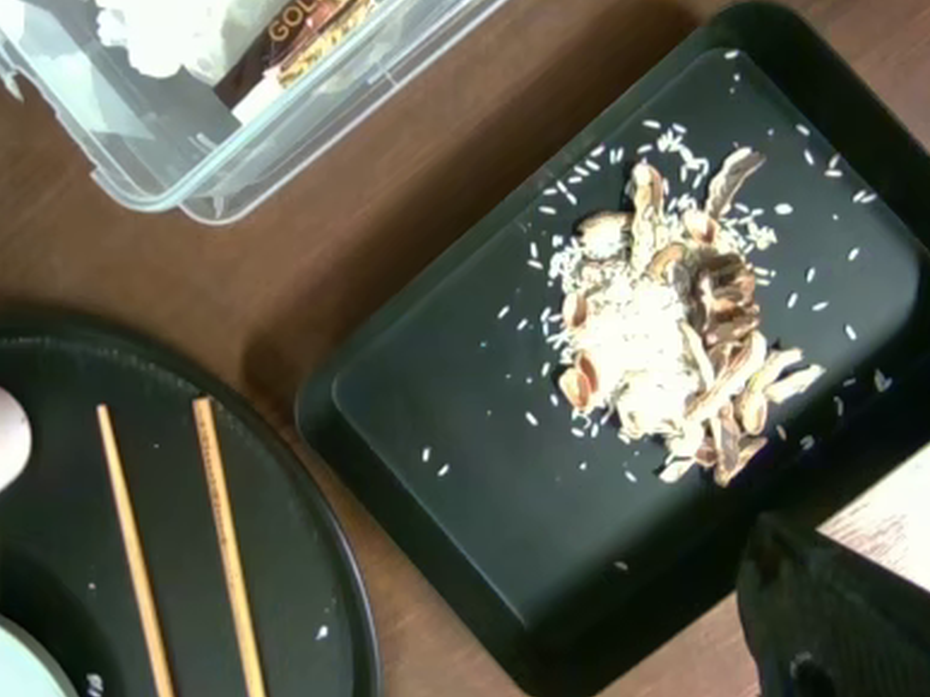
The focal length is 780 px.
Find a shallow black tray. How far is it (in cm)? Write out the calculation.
Location: (575, 553)
Edge pixels: (431, 576), (919, 149)
Size in pixels = √((919 - 431)² + (576 - 149)²) = 648 px
True size ≈ 27.6 cm
Depth = focal length · true size / size in pixels = 780 · 27.6 / 648 = 33.2 cm
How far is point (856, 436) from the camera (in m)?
0.339
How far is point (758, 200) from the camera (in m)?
0.349
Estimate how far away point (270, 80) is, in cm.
33.8
